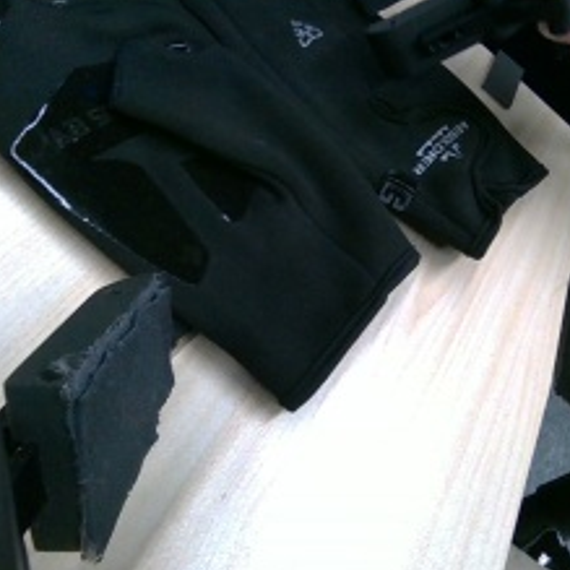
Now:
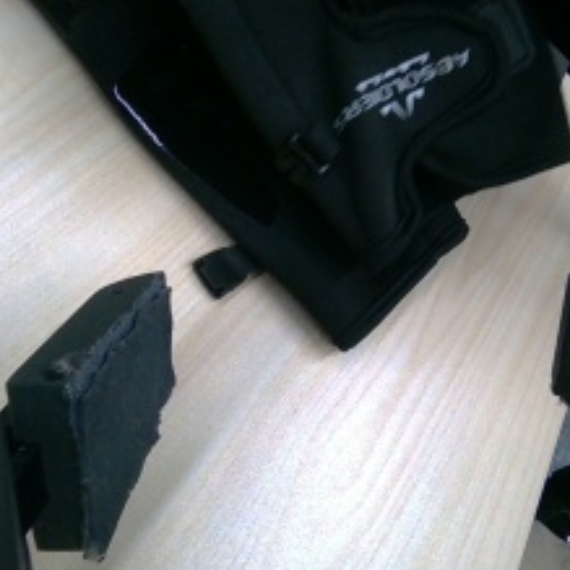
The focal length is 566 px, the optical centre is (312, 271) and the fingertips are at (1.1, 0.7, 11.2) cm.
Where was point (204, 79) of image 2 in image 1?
[116, 127]
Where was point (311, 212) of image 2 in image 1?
[245, 261]
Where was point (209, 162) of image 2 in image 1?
[125, 219]
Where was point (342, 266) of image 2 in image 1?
[283, 317]
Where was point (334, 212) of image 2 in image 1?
[271, 259]
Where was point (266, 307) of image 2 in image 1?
[199, 370]
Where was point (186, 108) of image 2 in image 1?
[95, 161]
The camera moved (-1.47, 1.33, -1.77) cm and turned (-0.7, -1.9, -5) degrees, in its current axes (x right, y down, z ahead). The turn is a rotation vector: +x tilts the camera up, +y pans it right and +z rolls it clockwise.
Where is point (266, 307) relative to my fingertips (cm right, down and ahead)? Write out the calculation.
In image 1: (199, 370)
Lens distortion: small
Without the rotation = (199, 370) rotated by (0.7, 1.9, 5) degrees = (211, 353)
Shift in x = 211 - 266 = -55 px
Pixels from centre = 211 - 312 = -101 px
Depth = (focal length * move right - pixels from centre * move ahead) / shift = (566 * (-1.47) - (-101) * (-1.77)) / (-55) = (-832.02 - 178.77) / (-55) = -1010.79 / (-55) = 18.4 cm
Right of the camera = (x - centre x) * depth / focal length = (266 - 312) * 18.4 / 566 = -1.5 cm
Down from the camera = (y - centre y) * depth / focal length = (307 - 271) * 18.4 / 566 = 1.2 cm
Offset = (right, down, depth) - fingertips = (-1.5, 1.2, 18.4) - (1.1, 0.7, 11.2) = (-2.6, 0.5, 7.2) cm
Between the fingers? no
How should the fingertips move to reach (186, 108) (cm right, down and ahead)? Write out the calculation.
In image 1: (95, 161)
Lens distortion: small
Without the rotation = (95, 161) rotated by (0.7, 1.9, 5) degrees = (126, 138)
Shift in x = 126 - 186 = -60 px
Pixels from centre = 126 - 312 = -186 px
Depth = (focal length * move right - pixels from centre * move ahead) / shift = (566 * (-1.47) - (-186) * (-1.77)) / (-60) = (-832.02 - 329.22) / (-60) = -1161.24 / (-60) = 19.4 cm
Right of the camera = (x - centre x) * depth / focal length = (186 - 312) * 19.4 / 566 = -4.3 cm
Down from the camera = (y - centre y) * depth / focal length = (108 - 271) * 19.4 / 566 = -5.6 cm
Offset = (right, down, depth) - fingertips = (-4.3, -5.6, 19.4) - (1.1, 0.7, 11.2) = (-5.4, -6.3, 8.2) cm
Between the fingers? no
